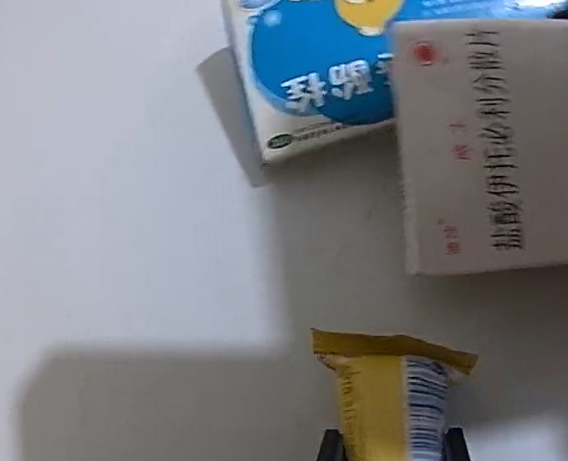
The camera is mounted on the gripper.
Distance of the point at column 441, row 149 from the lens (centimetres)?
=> Approximately 10.8 centimetres.
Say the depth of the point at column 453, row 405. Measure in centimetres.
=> The point at column 453, row 405 sits about 12.2 centimetres away.
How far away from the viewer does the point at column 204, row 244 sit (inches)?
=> That's 6.3 inches.
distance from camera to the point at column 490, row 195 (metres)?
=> Looks like 0.105 metres.
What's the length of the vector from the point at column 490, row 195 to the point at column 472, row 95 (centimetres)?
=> Straight line: 2.3 centimetres.
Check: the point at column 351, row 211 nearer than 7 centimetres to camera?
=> no
